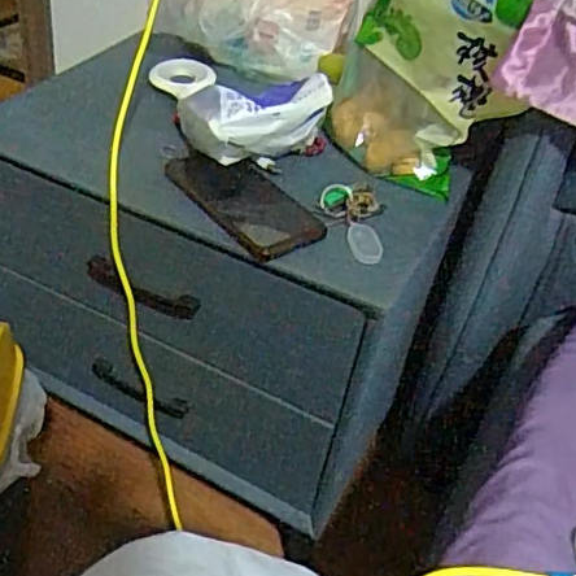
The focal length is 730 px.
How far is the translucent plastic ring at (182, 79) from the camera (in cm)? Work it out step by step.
Opposite edges: (147, 78), (216, 78)
Real span ≈ 8.2 cm
Span in pixels = 216 - 147 = 69 px
Distance = focal length * real span / span in pixels = 730 * 8.2 / 69 = 86.8 cm
